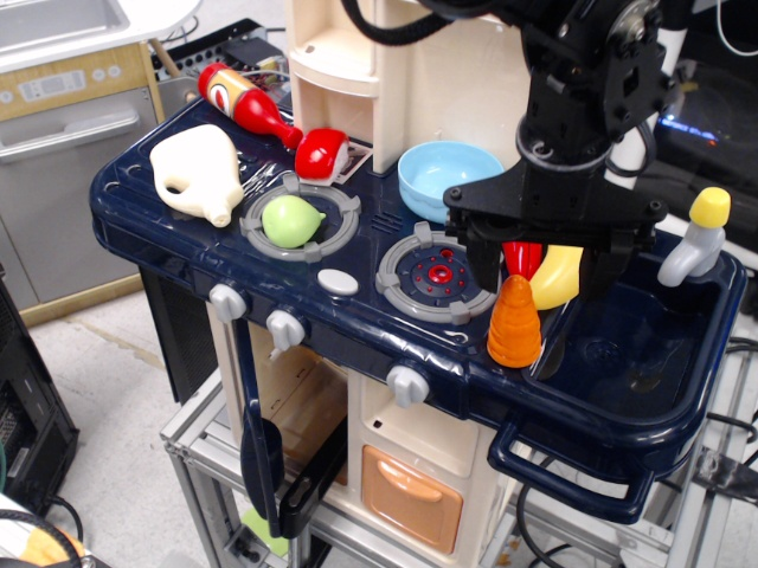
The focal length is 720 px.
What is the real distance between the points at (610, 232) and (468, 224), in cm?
6.8
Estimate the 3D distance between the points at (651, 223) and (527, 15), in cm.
15.3
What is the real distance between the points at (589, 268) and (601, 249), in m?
0.038
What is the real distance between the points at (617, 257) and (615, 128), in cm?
8.4
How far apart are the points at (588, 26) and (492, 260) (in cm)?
15.4
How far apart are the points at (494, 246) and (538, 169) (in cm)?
6.2
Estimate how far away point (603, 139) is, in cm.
29.6
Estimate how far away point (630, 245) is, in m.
0.341
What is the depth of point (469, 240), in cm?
35.3
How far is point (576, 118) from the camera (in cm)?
27.4
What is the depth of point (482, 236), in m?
0.352
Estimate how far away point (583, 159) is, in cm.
29.5
